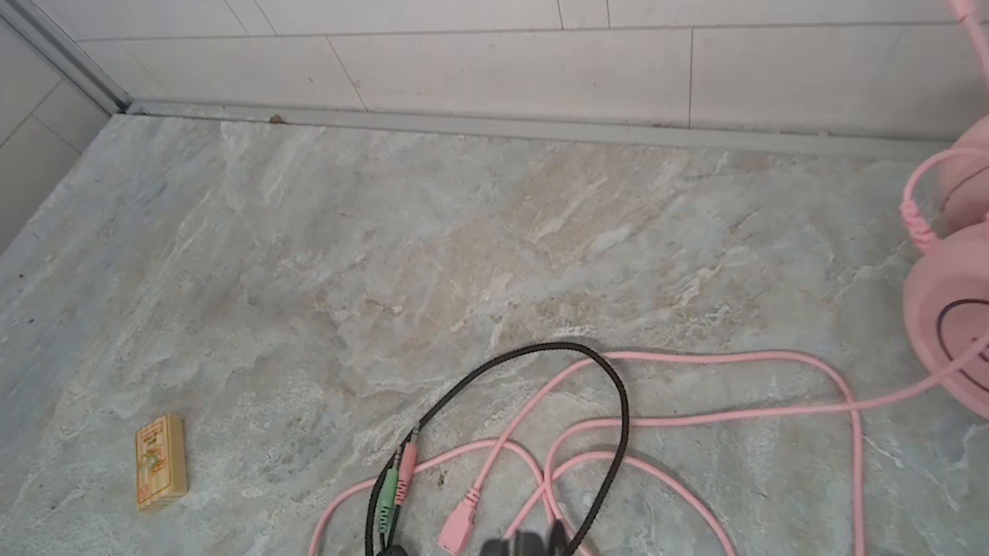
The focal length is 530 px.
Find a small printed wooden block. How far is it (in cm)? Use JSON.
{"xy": [159, 439], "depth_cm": 39.7}
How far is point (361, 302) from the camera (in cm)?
42.8
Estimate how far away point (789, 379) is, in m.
0.32
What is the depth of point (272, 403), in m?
0.40
